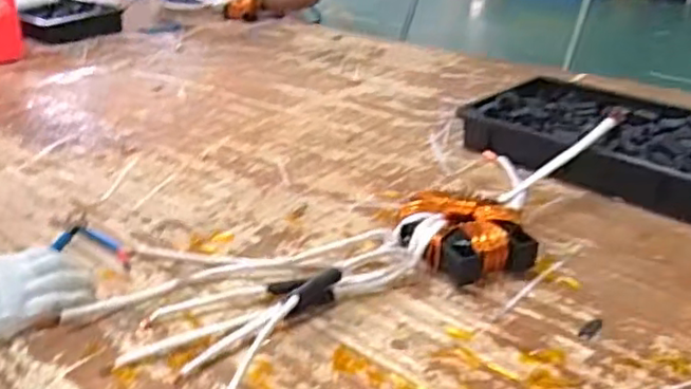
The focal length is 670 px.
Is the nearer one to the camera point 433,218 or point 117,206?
point 433,218

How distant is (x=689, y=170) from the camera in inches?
33.22

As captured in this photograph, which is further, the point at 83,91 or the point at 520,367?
the point at 83,91

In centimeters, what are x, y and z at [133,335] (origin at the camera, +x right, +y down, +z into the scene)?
(-20.8, 13.8, 63.3)

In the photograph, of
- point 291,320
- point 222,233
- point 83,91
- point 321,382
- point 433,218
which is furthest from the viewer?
point 83,91

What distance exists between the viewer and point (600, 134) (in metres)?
0.870

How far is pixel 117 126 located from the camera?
1.116 m

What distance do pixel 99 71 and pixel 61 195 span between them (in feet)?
1.932

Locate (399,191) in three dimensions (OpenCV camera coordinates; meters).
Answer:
(0.072, -0.003, 0.915)

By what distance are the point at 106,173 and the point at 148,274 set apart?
0.289 metres

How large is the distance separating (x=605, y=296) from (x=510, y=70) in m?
0.743

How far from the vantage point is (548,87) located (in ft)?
3.730

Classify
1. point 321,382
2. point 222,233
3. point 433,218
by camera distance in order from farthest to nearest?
1. point 222,233
2. point 433,218
3. point 321,382

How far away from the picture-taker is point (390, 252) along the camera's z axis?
75.1cm

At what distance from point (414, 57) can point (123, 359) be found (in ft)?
3.397

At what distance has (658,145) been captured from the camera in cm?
90.7

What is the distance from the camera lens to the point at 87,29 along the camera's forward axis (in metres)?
1.684

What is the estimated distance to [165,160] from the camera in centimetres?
99.1

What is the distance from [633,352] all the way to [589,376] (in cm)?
6.2

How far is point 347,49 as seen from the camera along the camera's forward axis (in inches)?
60.13

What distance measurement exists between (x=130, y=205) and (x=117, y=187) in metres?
0.065

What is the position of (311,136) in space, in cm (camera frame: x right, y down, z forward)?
(-5.7, -9.3, 107.9)

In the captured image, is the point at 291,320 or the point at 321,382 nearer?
the point at 321,382
